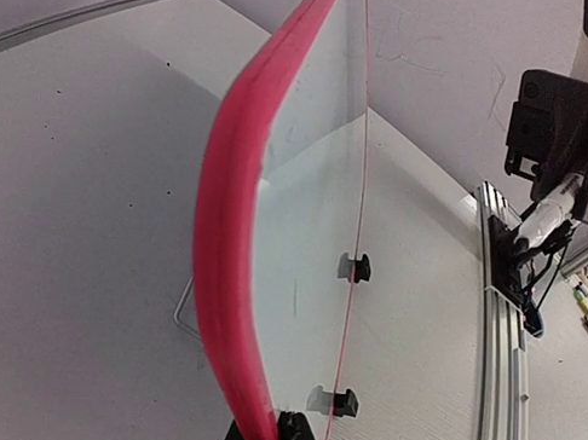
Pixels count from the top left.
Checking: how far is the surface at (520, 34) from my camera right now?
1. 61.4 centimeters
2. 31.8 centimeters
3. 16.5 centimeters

1

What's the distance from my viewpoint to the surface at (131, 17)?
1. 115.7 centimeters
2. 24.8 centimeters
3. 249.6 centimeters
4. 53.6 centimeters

4

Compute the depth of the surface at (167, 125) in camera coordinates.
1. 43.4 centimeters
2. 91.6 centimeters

1

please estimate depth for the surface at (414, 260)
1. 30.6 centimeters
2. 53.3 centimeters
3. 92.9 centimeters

2

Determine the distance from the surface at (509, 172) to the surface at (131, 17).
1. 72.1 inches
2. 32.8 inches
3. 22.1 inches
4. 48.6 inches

3

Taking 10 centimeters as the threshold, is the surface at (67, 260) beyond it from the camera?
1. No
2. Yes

2

